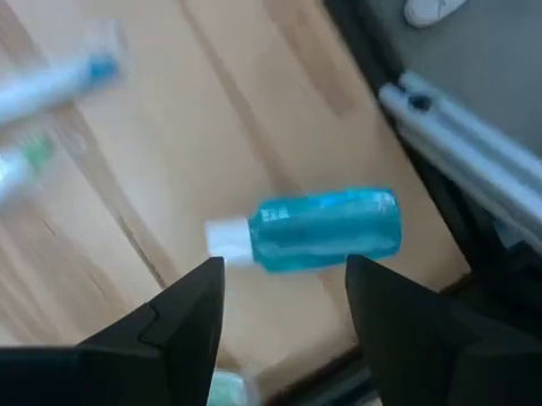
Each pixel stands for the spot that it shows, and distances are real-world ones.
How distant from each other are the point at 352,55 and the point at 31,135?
162 mm

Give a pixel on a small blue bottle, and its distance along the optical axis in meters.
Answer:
[313, 230], 0.167 meters

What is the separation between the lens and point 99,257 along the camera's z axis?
0.180 m

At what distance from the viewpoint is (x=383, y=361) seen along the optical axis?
0.084 metres

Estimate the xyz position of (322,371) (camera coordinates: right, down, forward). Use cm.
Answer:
(2.7, 9.0, 19.4)

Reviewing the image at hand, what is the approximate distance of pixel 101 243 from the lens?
0.589 feet

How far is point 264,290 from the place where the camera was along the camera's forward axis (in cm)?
19.0

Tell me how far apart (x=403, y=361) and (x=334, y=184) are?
4.74 inches

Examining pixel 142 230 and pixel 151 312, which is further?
pixel 142 230

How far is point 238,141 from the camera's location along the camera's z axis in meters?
0.182

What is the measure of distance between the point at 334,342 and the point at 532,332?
0.289 ft

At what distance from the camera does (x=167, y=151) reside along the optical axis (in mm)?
179

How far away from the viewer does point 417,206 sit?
194mm

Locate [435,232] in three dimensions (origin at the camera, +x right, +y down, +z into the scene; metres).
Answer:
(0.087, 0.016, 0.196)

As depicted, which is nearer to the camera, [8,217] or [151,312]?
[151,312]

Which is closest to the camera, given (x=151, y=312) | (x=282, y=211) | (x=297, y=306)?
(x=151, y=312)

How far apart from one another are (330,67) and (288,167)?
54 mm

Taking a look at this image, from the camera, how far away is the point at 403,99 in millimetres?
180
